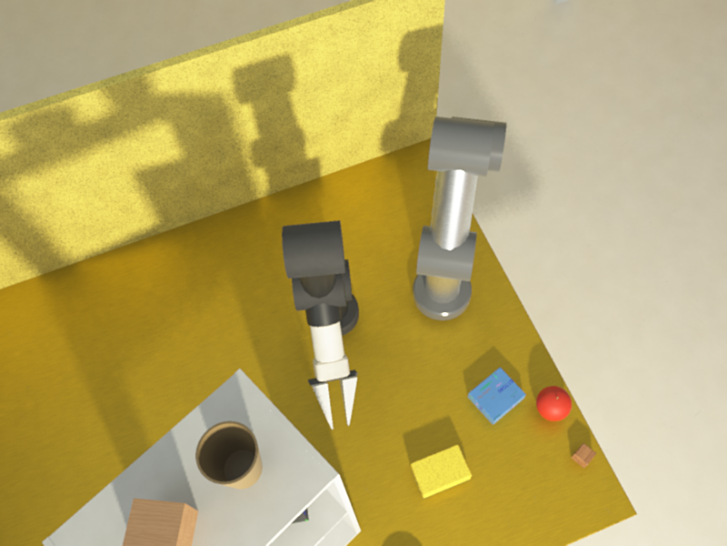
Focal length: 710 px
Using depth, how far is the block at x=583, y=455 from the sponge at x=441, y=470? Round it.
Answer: 1 foot
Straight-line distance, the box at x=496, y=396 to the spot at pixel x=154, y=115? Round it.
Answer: 3 feet
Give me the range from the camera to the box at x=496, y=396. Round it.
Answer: 5 feet
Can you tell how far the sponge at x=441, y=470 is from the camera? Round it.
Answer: 5 feet
